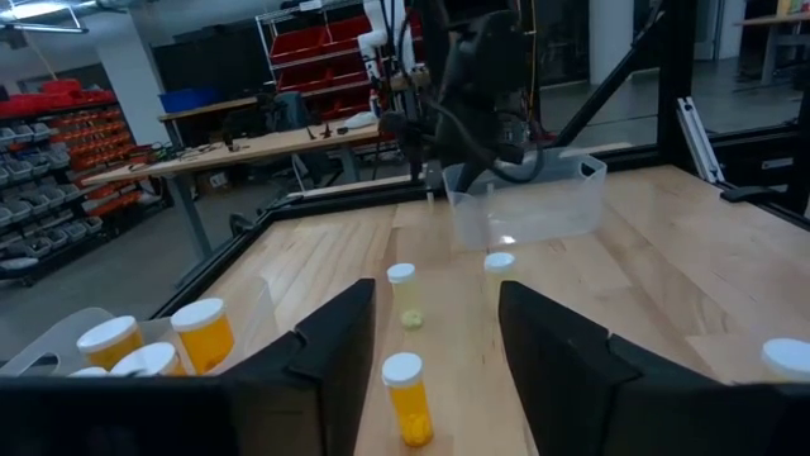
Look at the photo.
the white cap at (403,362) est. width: 25 mm
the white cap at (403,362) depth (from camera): 269 mm
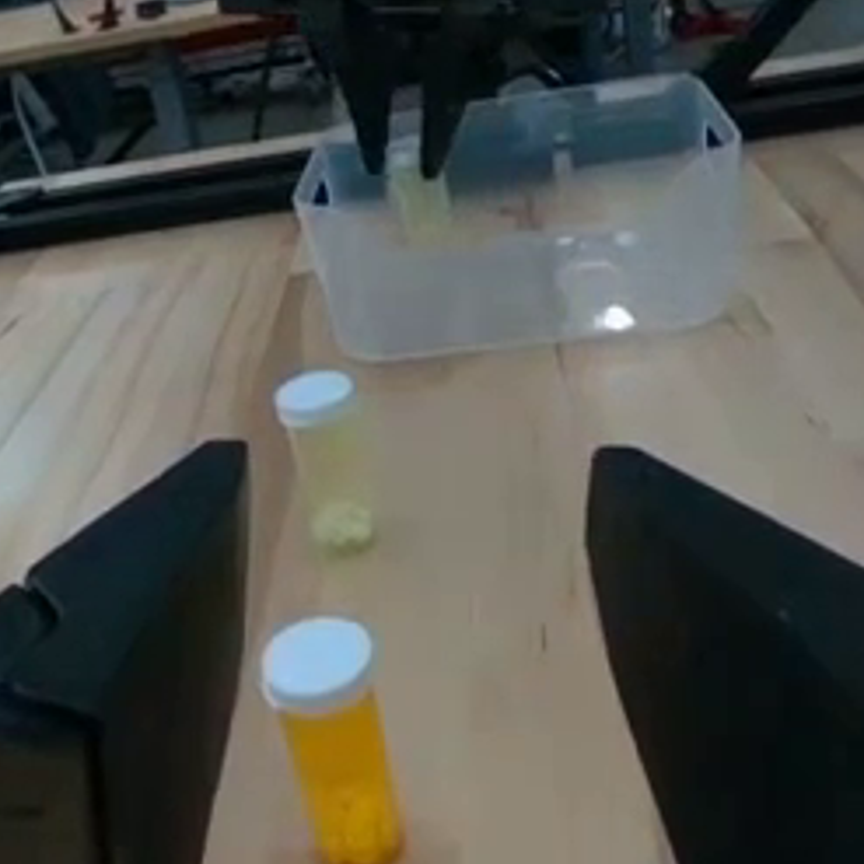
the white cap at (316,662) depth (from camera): 263 mm
